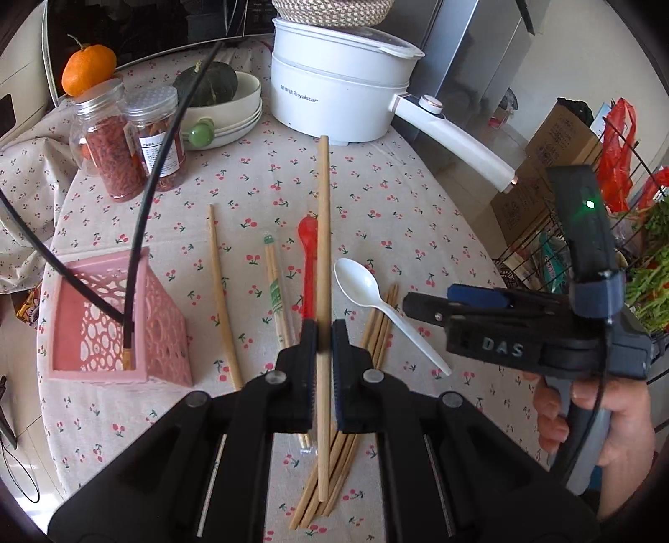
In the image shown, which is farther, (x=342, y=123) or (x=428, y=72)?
(x=428, y=72)

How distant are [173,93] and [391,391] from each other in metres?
0.298

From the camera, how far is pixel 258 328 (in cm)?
21.2

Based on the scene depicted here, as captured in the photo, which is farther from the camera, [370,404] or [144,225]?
[144,225]

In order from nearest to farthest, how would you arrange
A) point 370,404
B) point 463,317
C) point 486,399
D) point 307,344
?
point 370,404 < point 307,344 < point 463,317 < point 486,399

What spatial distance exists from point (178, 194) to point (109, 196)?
0.360 ft

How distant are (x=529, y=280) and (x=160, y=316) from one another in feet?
1.708

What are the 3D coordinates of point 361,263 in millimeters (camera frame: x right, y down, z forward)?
(40, 1, 269)

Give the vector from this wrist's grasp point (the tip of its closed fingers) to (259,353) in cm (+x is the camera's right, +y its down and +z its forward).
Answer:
(-5.3, 4.2, 7.1)

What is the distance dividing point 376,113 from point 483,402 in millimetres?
396

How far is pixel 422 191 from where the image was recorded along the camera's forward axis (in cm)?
35.6

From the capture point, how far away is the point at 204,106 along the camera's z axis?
0.264m

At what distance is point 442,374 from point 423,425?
190 millimetres

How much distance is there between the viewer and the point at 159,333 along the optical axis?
0.132m

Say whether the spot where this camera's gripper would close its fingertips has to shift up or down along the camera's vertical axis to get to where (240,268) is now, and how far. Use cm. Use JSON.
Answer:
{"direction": "up", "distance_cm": 2.9}

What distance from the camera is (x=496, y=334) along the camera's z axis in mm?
96

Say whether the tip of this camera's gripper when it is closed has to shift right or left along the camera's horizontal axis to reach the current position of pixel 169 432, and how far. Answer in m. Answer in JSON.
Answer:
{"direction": "left", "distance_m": 0.041}

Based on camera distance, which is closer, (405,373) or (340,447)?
(340,447)

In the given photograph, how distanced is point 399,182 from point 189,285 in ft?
1.016

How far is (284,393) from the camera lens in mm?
72

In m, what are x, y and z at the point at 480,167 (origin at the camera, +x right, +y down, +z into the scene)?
(0.217, -0.131, 0.289)

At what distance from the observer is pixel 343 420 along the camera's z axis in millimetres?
64

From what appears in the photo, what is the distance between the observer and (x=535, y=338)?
0.080 meters

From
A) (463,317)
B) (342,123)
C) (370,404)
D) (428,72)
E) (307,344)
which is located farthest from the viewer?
(428,72)

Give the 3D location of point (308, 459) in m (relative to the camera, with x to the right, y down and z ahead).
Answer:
(-0.012, 0.156, 0.160)

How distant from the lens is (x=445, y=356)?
0.229 metres

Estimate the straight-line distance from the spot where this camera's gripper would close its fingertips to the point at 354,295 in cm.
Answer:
12.1
